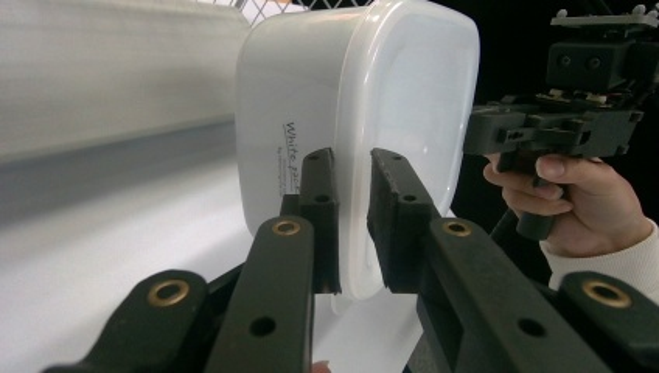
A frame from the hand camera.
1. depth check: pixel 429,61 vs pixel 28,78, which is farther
Pixel 28,78
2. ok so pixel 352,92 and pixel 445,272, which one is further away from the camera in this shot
Pixel 352,92
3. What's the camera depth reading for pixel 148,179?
26.8cm
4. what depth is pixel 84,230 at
22.2cm
